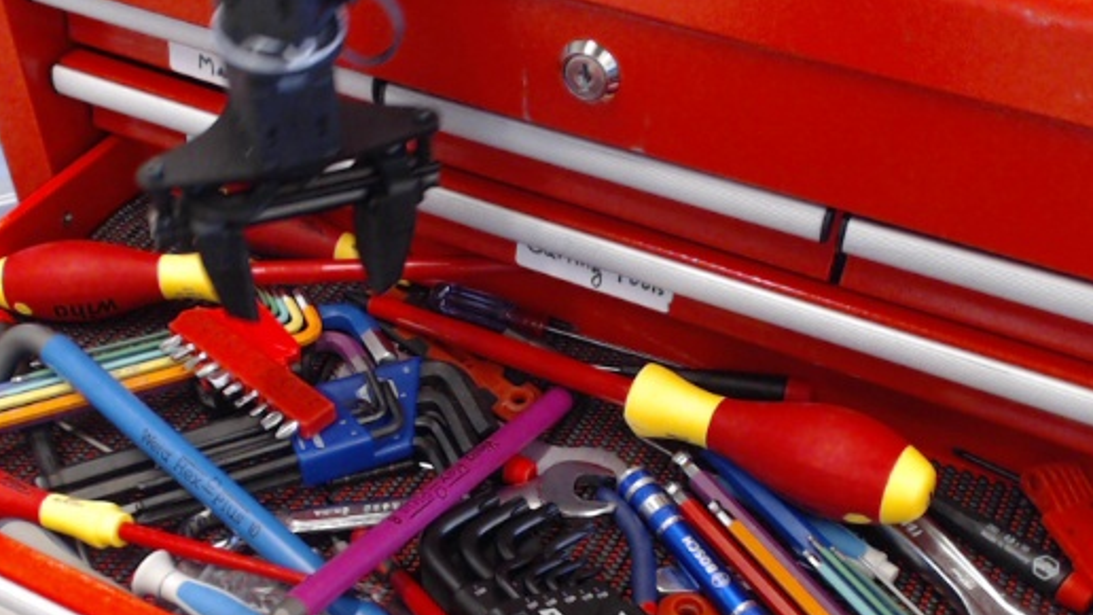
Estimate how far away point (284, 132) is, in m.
0.407
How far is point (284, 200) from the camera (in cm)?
43.6
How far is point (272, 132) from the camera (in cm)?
40.5
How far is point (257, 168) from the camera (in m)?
0.417
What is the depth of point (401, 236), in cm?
45.7
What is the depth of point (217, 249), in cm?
42.9
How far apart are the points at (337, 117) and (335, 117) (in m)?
0.001
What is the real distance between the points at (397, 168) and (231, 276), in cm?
6.8
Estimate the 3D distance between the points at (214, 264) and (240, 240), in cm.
1.2
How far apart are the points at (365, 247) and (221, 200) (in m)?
0.066
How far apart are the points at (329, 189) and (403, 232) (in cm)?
3.1
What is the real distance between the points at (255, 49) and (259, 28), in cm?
0.6
